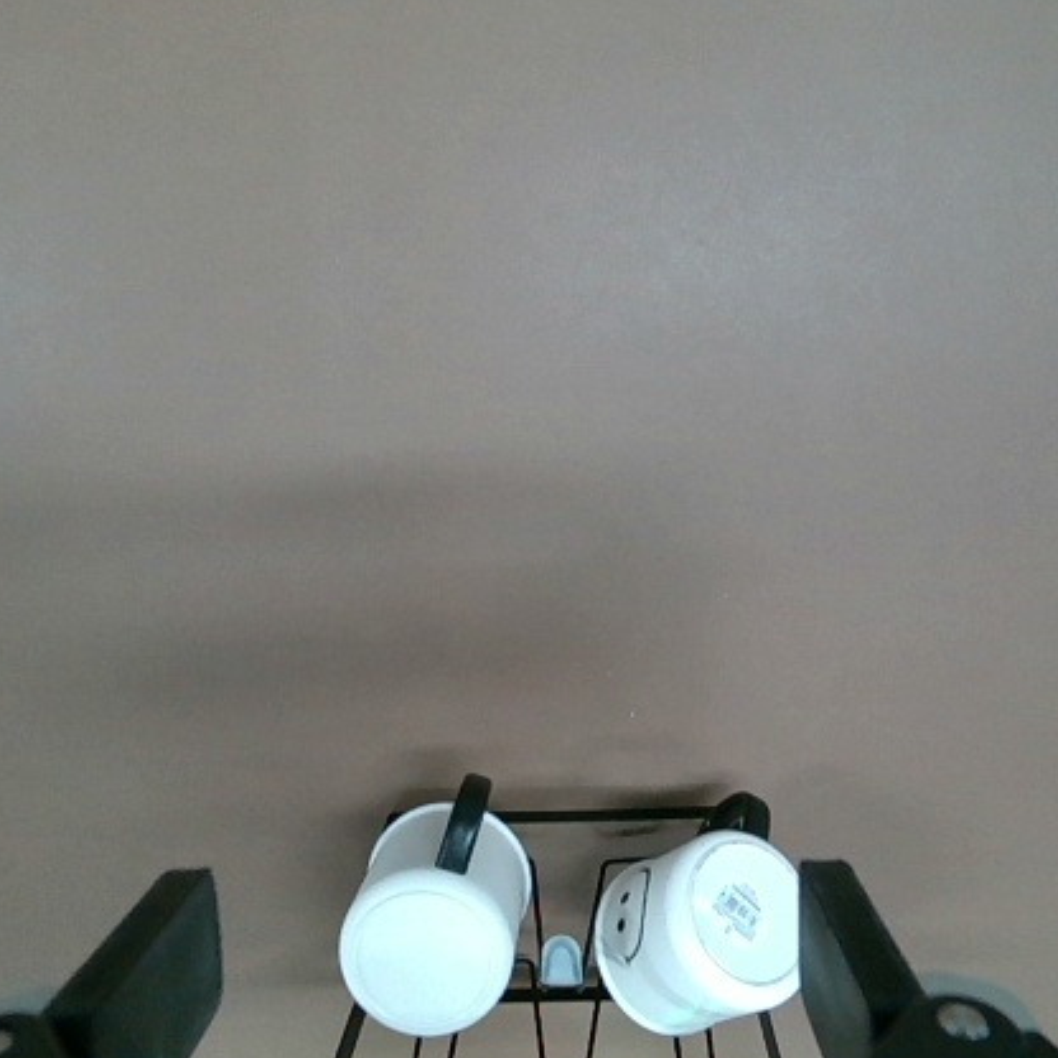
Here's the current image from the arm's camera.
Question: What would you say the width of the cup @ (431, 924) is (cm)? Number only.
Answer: 8.1

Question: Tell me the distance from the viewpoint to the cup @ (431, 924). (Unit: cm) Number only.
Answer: 48.0

